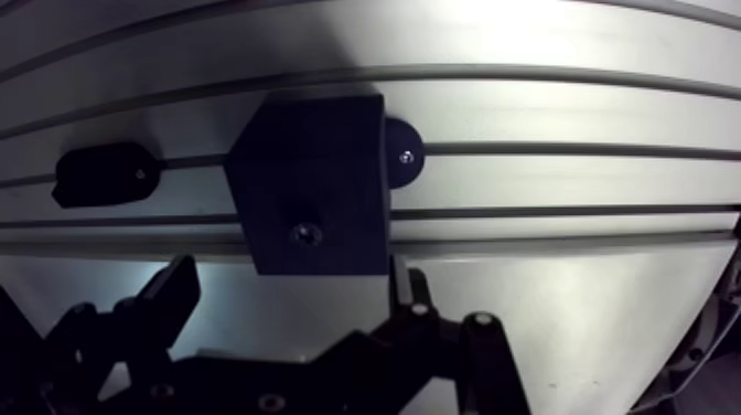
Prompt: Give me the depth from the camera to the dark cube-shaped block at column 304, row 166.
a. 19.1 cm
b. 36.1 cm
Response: a

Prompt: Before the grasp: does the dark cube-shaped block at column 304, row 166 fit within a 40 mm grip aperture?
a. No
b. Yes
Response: a

